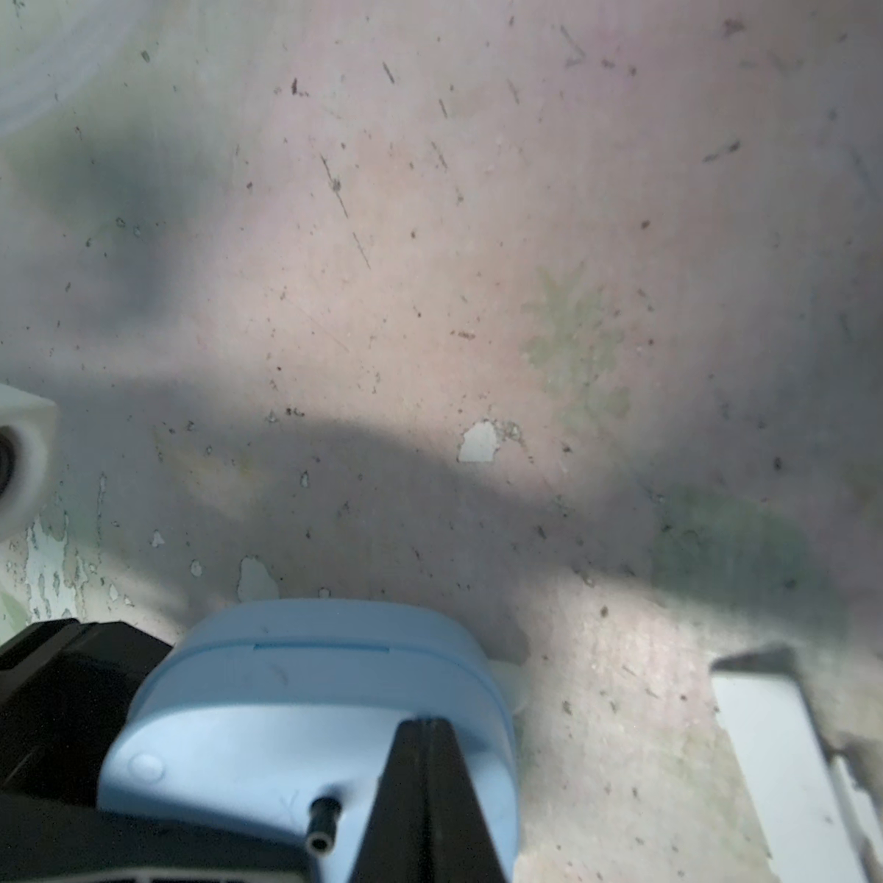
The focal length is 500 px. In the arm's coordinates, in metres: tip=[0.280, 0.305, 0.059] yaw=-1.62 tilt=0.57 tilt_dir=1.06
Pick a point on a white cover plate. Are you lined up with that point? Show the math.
White cover plate: at (785, 764)
Spot straight below the gripper: (498, 626)
Offset right in the image ≈ 0.065 m
Offset up in the image ≈ -0.011 m
Image right, in the arm's axes = (cos(yaw), sin(yaw)) = (cos(-1.62), sin(-1.62)) = (-0.049, -0.999)
Image up, in the arm's axes = (-sin(yaw), cos(yaw)) = (0.999, -0.049)
Move = offset right · image right + offset up · image up = 0.065 · (-0.049, -0.999) + (-0.011) · (0.999, -0.049) = (-0.014, -0.064) m
Target = tip + move = (0.280, 0.305) + (-0.014, -0.064) = (0.266, 0.241) m
Length of the move = √((-0.014)² + (-0.064)²) = 0.066 m
Lined up (within 0.02 m)? 0.066 ≥ 0.02, so no
